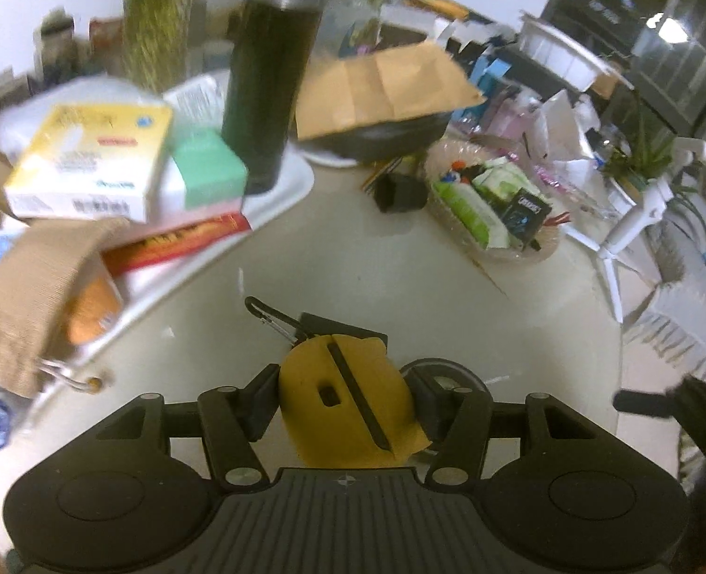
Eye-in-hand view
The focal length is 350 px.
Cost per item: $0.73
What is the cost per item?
$0.73 per item

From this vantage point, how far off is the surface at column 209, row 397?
9.3 centimetres

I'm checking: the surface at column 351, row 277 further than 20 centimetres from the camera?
yes

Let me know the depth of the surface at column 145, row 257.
24.2 centimetres

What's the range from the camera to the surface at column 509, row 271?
38.6 centimetres

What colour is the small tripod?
The small tripod is white.

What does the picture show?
A black gripper is at a rounded yellow object with a dark stripe, on a cluttered pale surface with boxes, a tray, a basket of packets and a tripod.

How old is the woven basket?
The photo can't show how old the basket is.

